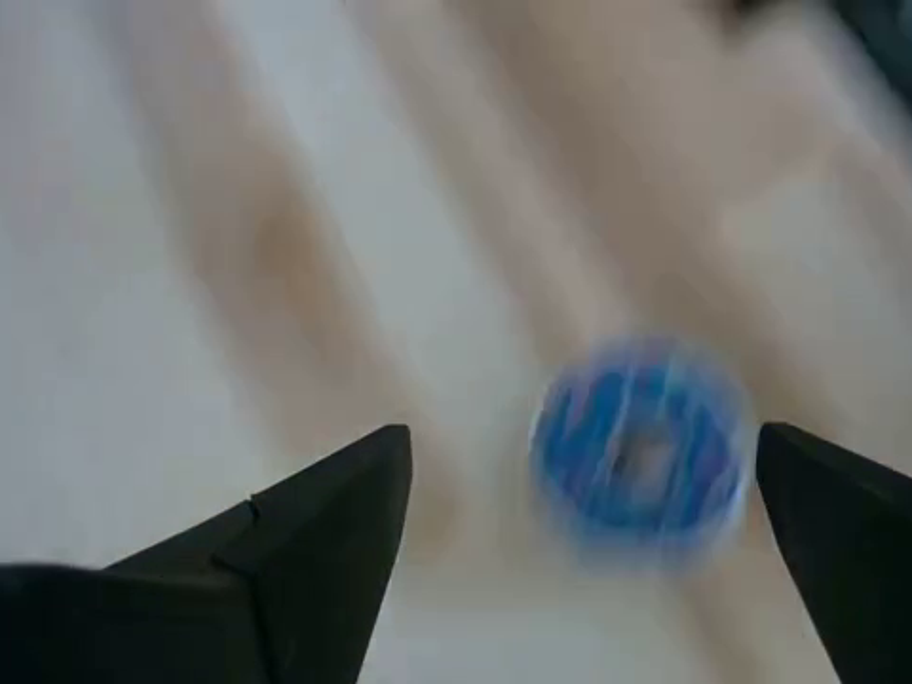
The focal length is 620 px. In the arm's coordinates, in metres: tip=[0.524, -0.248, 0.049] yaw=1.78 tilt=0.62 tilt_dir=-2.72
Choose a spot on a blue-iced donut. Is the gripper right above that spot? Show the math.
Blue-iced donut: pixel (639, 453)
Where the gripper would land: (592, 460)
Gap right in the image ~ 0.008 m
Gap up in the image ~ 0.001 m
Image right, in the arm's axes = (cos(yaw), sin(yaw)) = (cos(1.78), sin(1.78)) = (-0.208, 0.978)
Image up, in the arm's axes = (-sin(yaw), cos(yaw)) = (-0.978, -0.208)
Move = gap right * image right + gap up * image up = 0.008 * (-0.208, 0.978) + 0.001 * (-0.978, -0.208) = (-0.003, 0.008) m
New position = tip + move = (0.524, -0.248) + (-0.003, 0.008) = (0.521, -0.240) m
Distance to move = sqrt((-0.003)**2 + 0.008**2) = 0.009 m
Lined up (within 0.02 m)? 0.009 < 0.02, so yes
